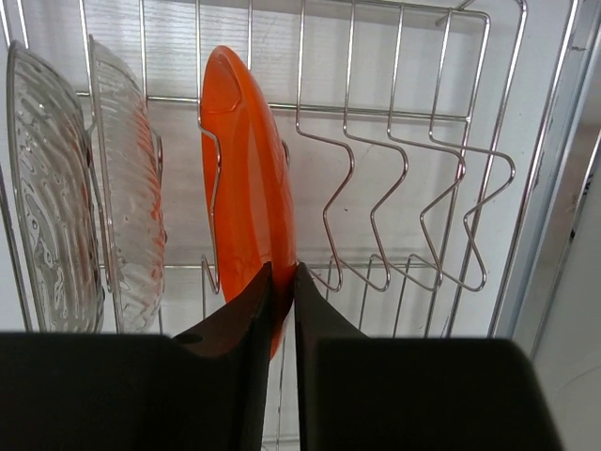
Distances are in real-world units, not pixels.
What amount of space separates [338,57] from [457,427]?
0.832 feet

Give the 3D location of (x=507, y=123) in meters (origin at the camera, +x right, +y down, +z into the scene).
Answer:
(0.158, -0.082, 0.279)

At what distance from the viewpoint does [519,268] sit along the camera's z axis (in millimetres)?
346

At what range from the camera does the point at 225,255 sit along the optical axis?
0.21m

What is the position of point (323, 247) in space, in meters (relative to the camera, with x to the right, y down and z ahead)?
(0.018, 0.013, 0.291)

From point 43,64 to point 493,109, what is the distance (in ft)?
0.91

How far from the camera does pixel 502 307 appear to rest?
1.161ft

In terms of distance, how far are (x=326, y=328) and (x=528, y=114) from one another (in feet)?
0.92

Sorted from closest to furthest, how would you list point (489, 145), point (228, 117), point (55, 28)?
1. point (228, 117)
2. point (55, 28)
3. point (489, 145)

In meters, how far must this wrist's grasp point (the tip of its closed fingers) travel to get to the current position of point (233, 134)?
0.08

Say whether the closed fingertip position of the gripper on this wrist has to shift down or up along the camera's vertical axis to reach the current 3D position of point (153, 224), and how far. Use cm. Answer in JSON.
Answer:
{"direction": "up", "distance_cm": 1.9}

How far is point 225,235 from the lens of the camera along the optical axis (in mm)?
207

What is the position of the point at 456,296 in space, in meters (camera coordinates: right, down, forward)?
(0.139, 0.058, 0.326)

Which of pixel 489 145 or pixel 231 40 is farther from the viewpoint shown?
pixel 489 145

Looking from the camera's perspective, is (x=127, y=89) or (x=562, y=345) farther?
(x=562, y=345)

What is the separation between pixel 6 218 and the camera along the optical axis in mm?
248

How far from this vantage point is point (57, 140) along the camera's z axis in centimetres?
12.1

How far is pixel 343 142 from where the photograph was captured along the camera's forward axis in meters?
0.27

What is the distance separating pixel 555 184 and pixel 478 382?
1.209 ft

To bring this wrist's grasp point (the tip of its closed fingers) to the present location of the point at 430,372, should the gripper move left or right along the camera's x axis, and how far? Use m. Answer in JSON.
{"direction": "right", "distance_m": 0.018}

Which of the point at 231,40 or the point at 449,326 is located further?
the point at 449,326

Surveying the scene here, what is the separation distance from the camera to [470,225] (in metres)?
0.31

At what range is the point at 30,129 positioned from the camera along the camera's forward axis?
0.12 m

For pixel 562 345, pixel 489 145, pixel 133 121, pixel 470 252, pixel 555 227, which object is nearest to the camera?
pixel 133 121

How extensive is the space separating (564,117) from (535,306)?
19.7 centimetres

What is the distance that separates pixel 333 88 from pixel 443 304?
20.9 centimetres

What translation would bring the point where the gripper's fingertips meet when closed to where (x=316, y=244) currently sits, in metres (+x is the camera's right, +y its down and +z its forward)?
(0.019, -0.006, 0.140)
